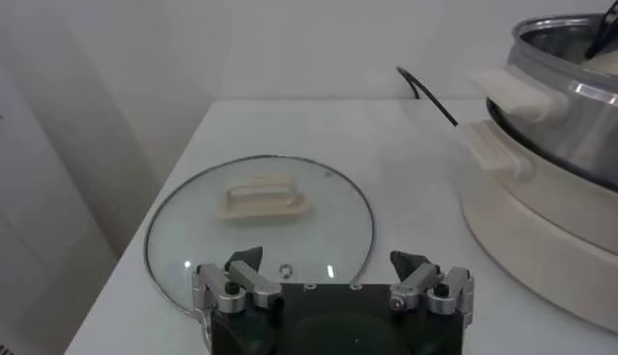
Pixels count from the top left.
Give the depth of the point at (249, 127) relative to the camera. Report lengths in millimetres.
590 millimetres

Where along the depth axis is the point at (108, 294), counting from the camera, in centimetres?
33.4 centimetres

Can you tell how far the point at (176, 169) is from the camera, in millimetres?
491 millimetres

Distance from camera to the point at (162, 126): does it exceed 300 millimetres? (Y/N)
Y

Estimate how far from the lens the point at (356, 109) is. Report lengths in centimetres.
65.3 centimetres

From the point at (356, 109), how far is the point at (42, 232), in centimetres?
65.5 centimetres

